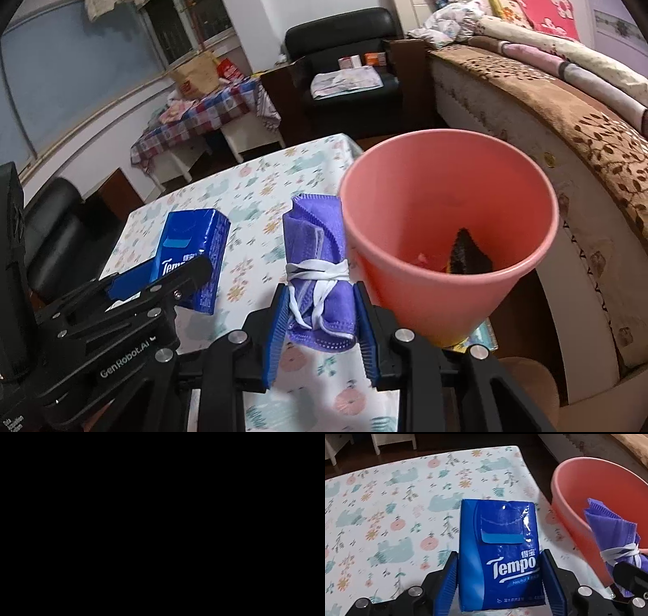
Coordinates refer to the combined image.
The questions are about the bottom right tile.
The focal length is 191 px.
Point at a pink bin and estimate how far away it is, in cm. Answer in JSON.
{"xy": [574, 518], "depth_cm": 21.9}
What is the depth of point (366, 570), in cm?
18.5
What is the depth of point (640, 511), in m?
0.305
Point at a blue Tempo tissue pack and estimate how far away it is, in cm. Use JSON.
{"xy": [501, 552], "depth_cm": 11.2}
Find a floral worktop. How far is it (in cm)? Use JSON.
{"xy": [375, 525], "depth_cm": 23.7}
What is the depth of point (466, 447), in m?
1.366
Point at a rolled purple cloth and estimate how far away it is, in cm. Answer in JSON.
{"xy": [611, 528], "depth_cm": 13.6}
